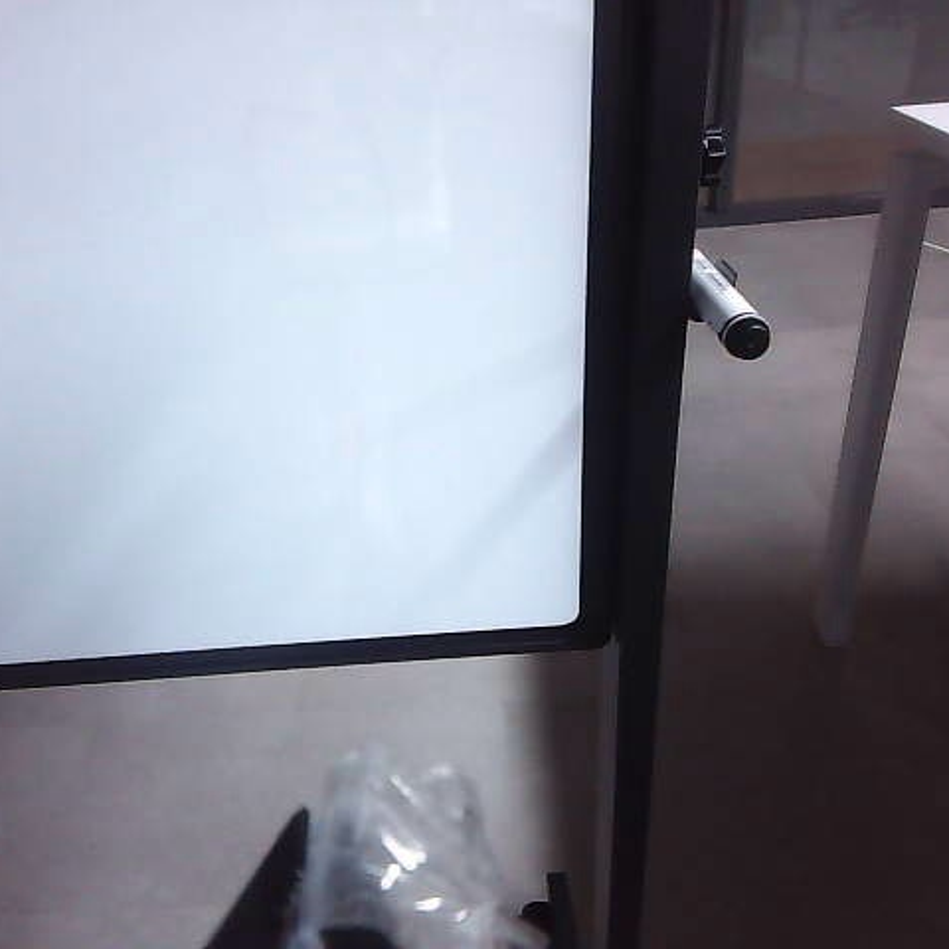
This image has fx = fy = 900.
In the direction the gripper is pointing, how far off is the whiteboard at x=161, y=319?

Roughly 28.0 centimetres.

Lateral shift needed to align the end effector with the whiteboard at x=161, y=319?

I'd say 9.8 centimetres to the left.

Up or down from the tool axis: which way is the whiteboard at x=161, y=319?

It's down in the gripper's frame.

